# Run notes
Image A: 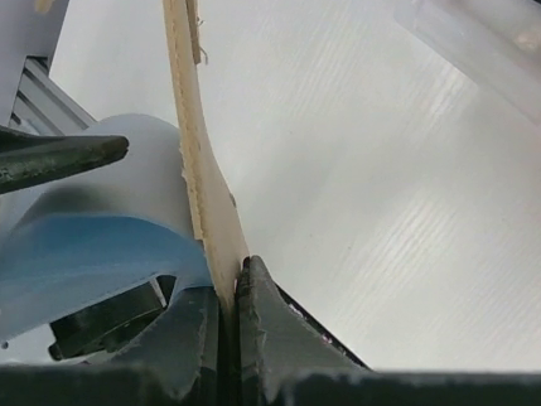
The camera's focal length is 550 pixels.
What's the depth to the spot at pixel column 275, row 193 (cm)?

43.3cm.

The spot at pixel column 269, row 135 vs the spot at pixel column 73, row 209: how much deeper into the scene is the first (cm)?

31.3cm.

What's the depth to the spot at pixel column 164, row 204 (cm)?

11.4cm.

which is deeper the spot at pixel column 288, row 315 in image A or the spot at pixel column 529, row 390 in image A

The spot at pixel column 288, row 315 in image A.

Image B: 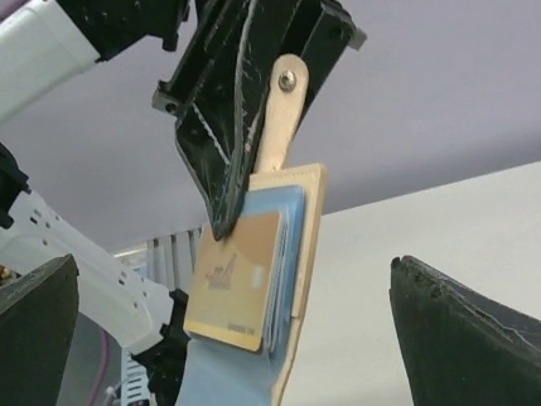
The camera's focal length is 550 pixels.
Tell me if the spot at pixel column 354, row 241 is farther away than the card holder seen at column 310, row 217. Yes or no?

Yes.

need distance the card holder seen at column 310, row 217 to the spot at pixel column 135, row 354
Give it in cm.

40.9cm.

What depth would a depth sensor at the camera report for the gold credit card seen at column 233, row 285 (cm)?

23.3cm.

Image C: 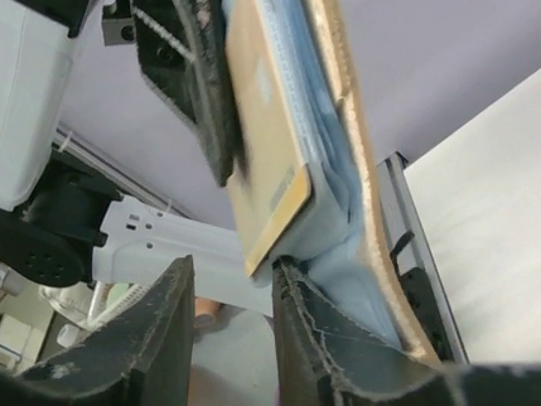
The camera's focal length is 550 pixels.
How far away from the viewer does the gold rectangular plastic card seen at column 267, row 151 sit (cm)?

14.2cm.

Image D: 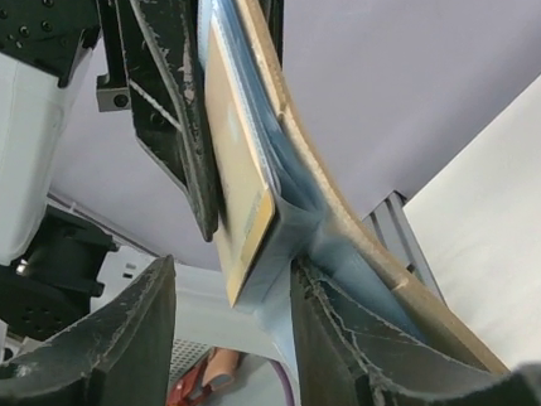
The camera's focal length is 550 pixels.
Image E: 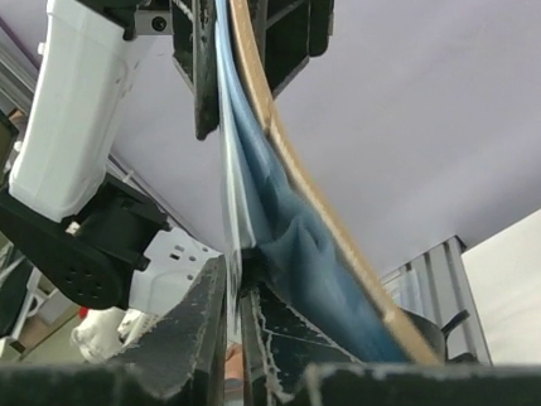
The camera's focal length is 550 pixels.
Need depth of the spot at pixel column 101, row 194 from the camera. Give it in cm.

44.5cm.

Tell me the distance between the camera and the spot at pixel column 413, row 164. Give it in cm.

70.7cm.

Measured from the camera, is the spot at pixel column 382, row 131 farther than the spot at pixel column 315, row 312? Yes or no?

Yes.

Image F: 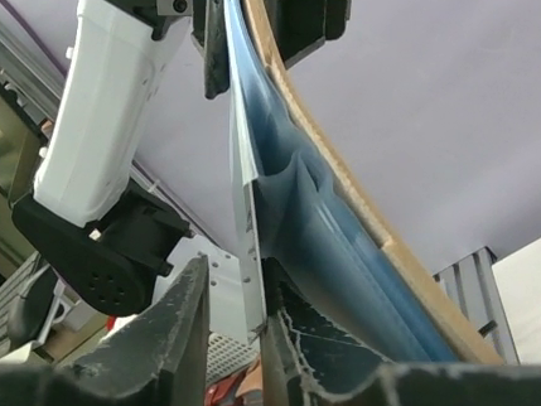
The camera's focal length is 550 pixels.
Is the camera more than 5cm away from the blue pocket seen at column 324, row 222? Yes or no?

Yes.

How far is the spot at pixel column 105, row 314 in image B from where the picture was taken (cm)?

52.4cm.

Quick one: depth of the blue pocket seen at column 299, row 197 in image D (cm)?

12.1cm.

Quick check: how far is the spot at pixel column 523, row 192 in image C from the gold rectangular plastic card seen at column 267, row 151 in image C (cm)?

49.2cm.

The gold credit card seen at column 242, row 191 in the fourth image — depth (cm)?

13.7cm.

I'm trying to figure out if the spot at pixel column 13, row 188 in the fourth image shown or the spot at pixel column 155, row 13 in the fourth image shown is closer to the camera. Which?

The spot at pixel column 155, row 13 in the fourth image shown.

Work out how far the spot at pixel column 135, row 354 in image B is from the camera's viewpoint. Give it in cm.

55.1cm.

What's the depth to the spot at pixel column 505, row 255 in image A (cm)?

34.5cm.

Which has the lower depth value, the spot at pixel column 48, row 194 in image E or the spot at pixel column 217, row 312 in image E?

The spot at pixel column 217, row 312 in image E.

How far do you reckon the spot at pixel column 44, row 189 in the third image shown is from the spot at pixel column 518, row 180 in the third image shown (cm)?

46.0cm.

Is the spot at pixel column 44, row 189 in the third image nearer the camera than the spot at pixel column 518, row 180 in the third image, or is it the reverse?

The spot at pixel column 44, row 189 in the third image.

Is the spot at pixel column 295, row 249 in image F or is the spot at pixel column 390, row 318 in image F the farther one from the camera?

The spot at pixel column 295, row 249 in image F.

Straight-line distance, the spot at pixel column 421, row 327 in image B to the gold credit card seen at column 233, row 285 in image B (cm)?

11.8cm.

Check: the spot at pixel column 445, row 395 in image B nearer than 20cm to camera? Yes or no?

Yes.

